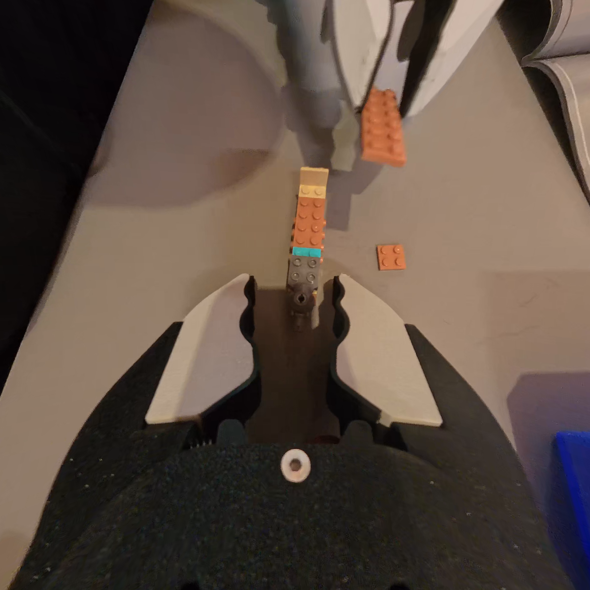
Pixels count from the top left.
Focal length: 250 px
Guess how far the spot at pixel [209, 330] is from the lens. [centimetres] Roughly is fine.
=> 9 cm.
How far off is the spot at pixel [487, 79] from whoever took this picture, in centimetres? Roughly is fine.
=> 19 cm.
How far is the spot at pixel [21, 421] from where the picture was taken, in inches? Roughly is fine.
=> 5 in.
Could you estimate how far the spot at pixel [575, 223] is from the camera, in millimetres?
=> 163 mm.
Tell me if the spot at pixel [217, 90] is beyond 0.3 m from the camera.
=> No.
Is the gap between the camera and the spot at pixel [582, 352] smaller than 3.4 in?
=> No.
